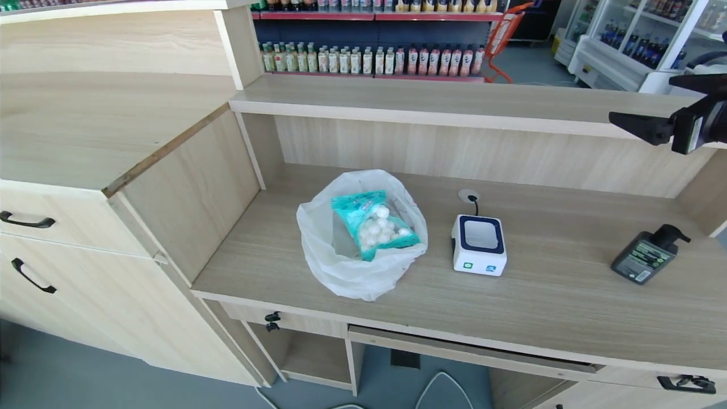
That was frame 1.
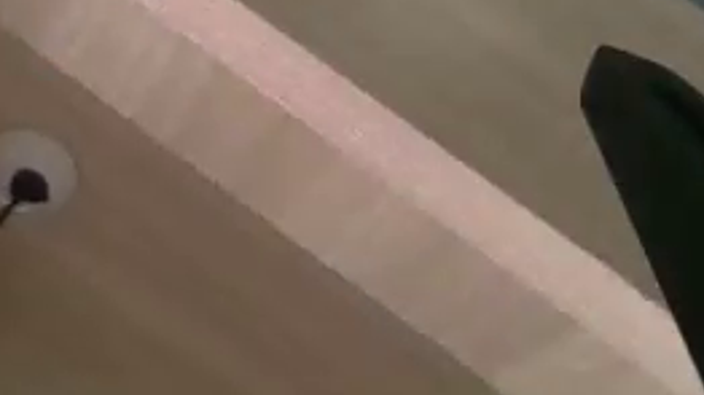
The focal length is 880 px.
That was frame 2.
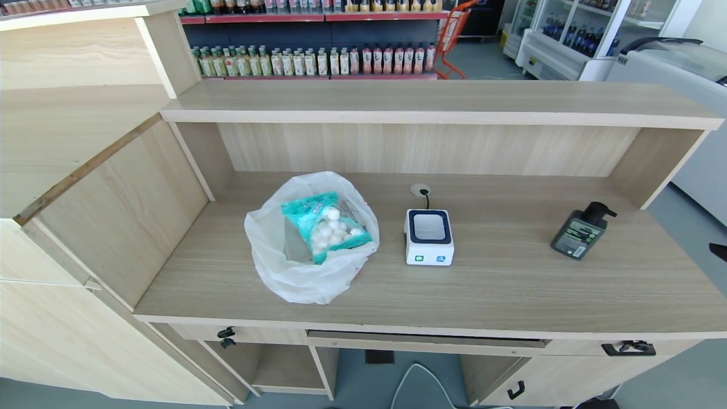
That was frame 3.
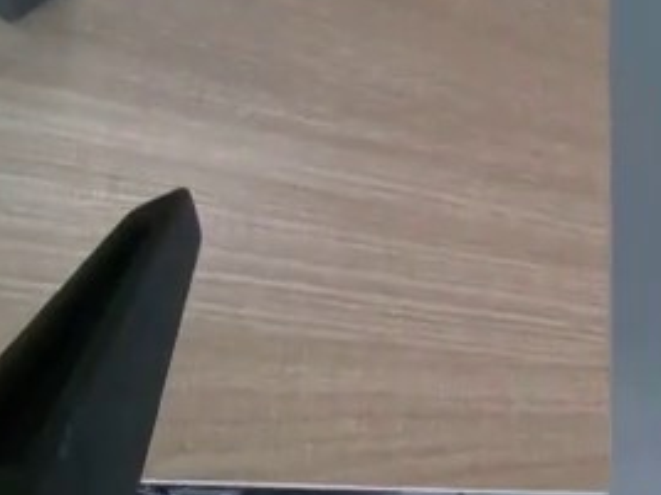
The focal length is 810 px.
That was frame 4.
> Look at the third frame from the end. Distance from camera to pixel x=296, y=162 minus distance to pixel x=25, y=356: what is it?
~3.6 inches
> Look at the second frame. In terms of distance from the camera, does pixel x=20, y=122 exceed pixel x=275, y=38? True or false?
true
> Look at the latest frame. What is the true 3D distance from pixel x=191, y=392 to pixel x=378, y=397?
~2.9 inches
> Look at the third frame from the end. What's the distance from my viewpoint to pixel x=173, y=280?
~20.8 inches
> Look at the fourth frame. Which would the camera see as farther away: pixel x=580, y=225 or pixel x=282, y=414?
pixel x=580, y=225
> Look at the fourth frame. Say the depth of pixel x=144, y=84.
~12.8 inches
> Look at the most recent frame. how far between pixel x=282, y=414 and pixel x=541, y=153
~6.8 inches
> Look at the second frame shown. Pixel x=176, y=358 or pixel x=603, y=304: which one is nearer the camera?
pixel x=603, y=304
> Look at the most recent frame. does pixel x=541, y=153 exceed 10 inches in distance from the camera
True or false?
true
